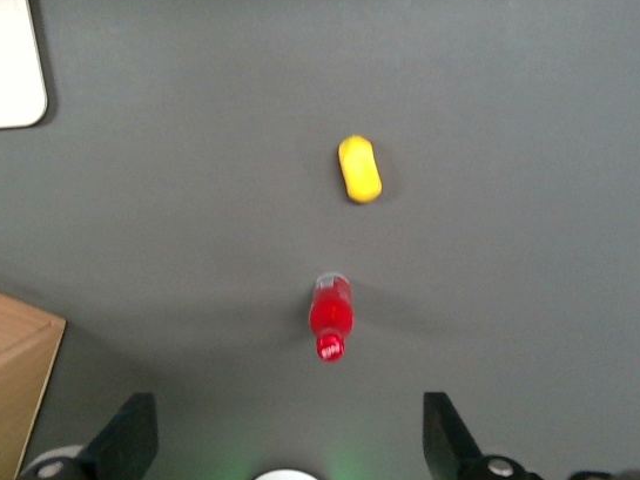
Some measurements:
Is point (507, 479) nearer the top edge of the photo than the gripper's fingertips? No.
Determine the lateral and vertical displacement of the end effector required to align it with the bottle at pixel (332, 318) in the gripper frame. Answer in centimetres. Move 2.9cm right and 6.9cm down.
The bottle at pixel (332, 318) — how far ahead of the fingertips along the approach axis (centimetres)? 33.1cm along the approach axis.
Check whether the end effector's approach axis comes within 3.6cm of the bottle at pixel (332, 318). no
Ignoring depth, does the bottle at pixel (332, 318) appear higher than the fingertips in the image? Yes.
